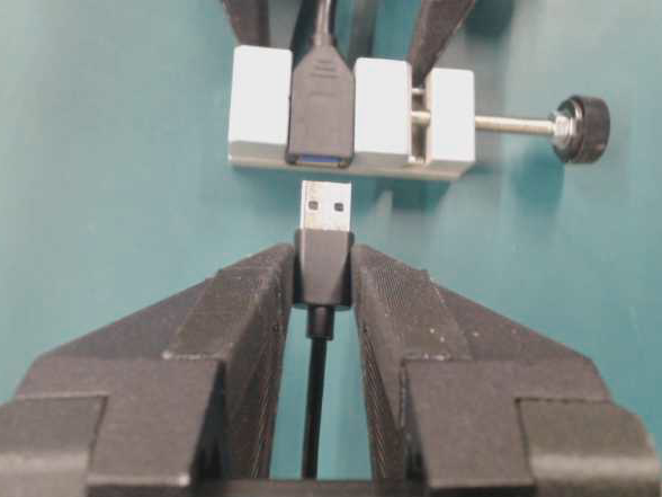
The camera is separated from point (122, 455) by 3 inches.
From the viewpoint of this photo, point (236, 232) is 8 inches away.
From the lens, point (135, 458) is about 3 inches away.
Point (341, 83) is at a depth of 8 inches.
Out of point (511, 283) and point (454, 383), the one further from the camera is point (511, 283).
